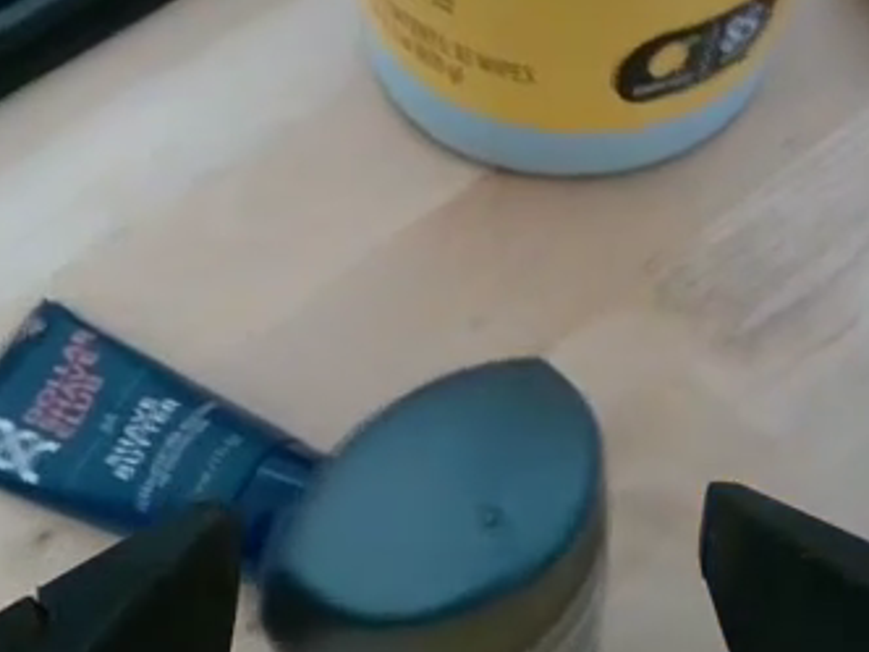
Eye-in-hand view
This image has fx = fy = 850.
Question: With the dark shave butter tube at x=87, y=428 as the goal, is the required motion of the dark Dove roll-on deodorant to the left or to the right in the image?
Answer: left

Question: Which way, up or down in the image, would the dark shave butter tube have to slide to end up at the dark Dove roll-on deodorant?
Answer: down

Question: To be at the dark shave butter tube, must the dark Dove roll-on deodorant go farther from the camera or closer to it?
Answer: farther

